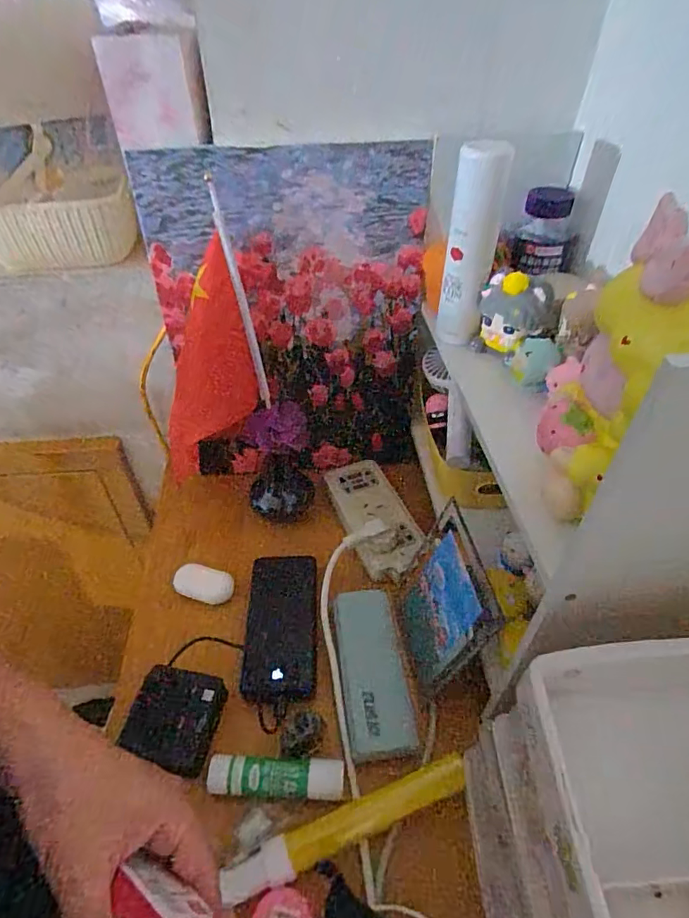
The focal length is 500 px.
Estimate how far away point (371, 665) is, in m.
0.468
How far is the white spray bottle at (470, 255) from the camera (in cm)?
46.0
